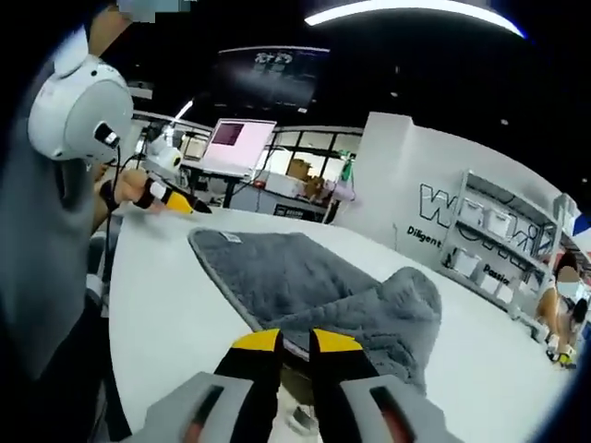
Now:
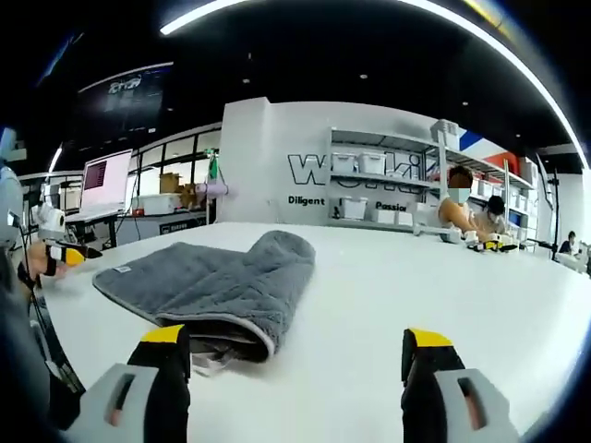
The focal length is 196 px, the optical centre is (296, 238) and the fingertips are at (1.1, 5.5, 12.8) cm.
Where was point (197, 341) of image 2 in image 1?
[304, 382]
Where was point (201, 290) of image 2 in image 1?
[332, 316]
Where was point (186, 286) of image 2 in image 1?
[308, 298]
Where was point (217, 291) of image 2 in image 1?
[352, 327]
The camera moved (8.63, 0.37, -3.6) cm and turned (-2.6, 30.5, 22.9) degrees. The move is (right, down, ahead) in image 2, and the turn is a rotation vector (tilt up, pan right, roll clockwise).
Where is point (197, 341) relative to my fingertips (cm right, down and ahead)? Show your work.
Same point in image 1: (304, 382)
Lens distortion: too large to triangulate
Depth by eye ≈ 16.4 cm
Right of the camera ≈ -10.3 cm
Down from the camera ≈ 10.7 cm
Offset = (right, down, depth) - fingertips = (-10.3, 10.7, 16.4) - (1.1, 5.5, 12.8) = (-11.4, 5.2, 3.6) cm
Between the fingers? no
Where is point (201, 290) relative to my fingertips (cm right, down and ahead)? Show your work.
Same point in image 1: (332, 316)
Lens distortion: too large to triangulate
Depth by eye ≈ 22.3 cm
Right of the camera ≈ -12.1 cm
Down from the camera ≈ 6.6 cm
Offset = (right, down, depth) - fingertips = (-12.1, 6.6, 22.3) - (1.1, 5.5, 12.8) = (-13.2, 1.1, 9.5) cm
Between the fingers? no
